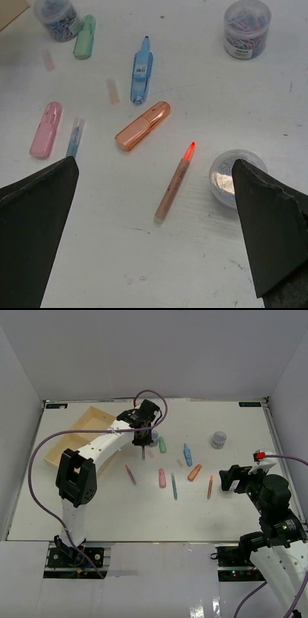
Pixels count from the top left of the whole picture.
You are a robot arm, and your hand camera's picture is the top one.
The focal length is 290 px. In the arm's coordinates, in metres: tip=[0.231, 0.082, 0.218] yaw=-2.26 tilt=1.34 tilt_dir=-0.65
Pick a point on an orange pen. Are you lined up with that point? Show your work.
Orange pen: pixel (175, 184)
Spot straight below the gripper: (193, 224)
Error right in the image: about -0.019 m
Error up in the image: about 0.047 m
Image right, in the arm's axes = (cos(yaw), sin(yaw)) = (cos(-2.26), sin(-2.26)) = (-0.636, -0.772)
Image up, in the arm's axes = (-sin(yaw), cos(yaw)) = (0.772, -0.636)
Move = error right * image right + error up * image up = -0.019 * (-0.636, -0.772) + 0.047 * (0.772, -0.636) = (0.048, -0.015) m
New position = tip + move = (0.231, 0.082) + (0.048, -0.015) = (0.279, 0.067) m
Distance to move = sqrt(0.048^2 + (-0.015)^2) = 0.050 m
Lined up (within 0.02 m)? 0.050 >= 0.02, so no
